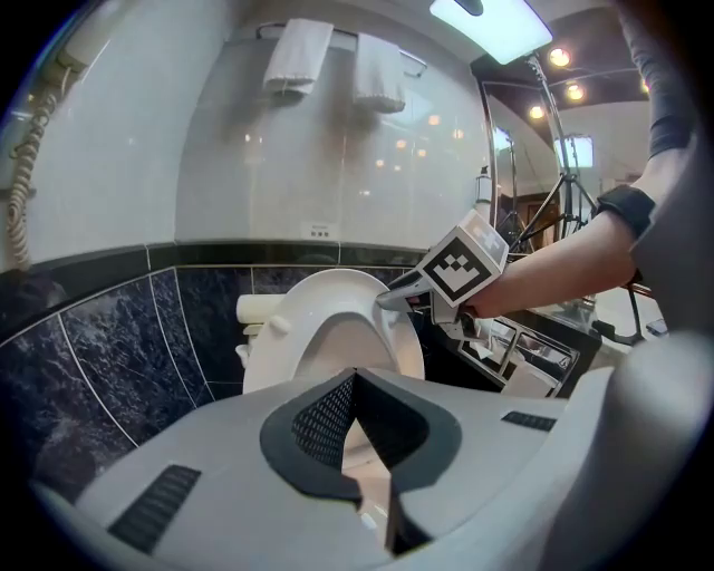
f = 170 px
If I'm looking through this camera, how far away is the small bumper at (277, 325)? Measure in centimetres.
Roughly 24.4 cm from the viewpoint.
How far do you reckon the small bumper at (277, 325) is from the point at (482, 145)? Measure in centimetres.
It comes to 105.9 cm.
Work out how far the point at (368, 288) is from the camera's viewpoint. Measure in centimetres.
That's 30.1 cm.
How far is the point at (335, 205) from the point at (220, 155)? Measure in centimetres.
Best guess: 34.5 cm.
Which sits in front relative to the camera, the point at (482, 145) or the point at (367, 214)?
The point at (367, 214) is closer.
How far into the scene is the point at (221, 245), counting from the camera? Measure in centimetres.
Its depth is about 36.5 cm.
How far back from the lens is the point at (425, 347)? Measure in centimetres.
The depth is 68.4 cm.
